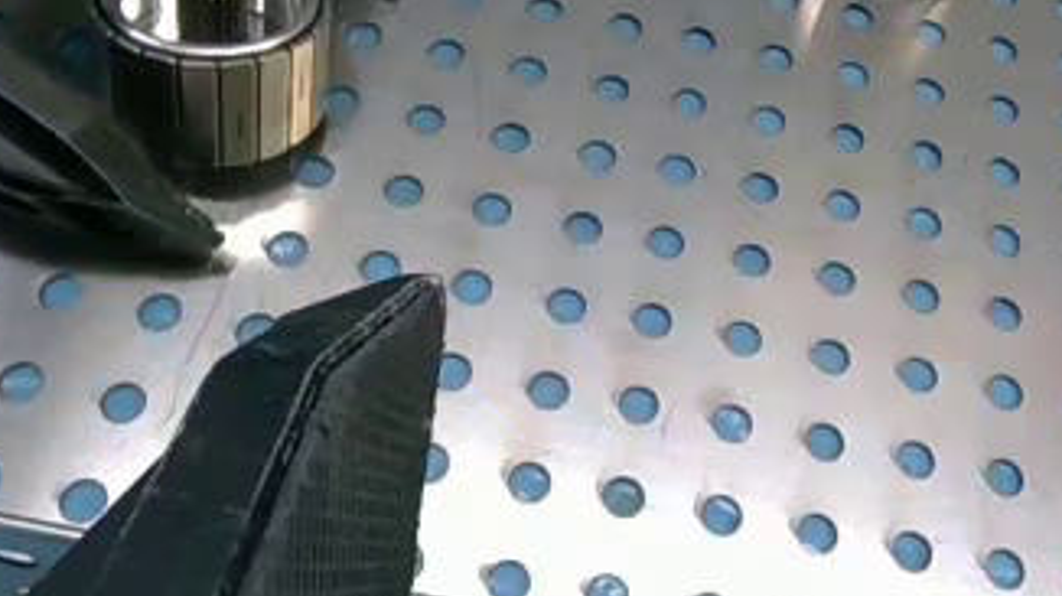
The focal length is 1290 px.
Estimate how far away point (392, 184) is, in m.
0.224
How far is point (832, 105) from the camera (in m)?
0.251
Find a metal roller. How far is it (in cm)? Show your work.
Pixel: (219, 24)
Edges: (112, 65), (329, 38)
Size in the image = √((329 − 112)² + (65 − 38)²) = 219 px
True size ≈ 3.3 cm
Distance = focal length × true size / size in the image = 1290 × 3.3 / 219 = 19.4 cm
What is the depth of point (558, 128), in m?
0.236
